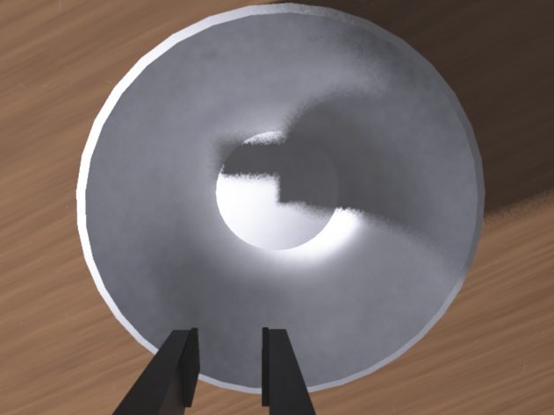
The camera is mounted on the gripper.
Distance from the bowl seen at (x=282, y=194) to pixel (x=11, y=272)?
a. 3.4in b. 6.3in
b
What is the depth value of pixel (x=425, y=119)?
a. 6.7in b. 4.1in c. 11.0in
a
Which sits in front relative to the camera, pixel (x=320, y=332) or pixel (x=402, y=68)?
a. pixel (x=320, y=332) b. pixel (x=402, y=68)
b
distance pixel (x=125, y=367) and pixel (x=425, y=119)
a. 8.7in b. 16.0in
a
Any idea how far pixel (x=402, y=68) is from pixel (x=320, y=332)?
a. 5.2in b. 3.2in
a
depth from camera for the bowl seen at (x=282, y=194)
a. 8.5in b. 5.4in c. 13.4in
a
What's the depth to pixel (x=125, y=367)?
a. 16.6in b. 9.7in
b
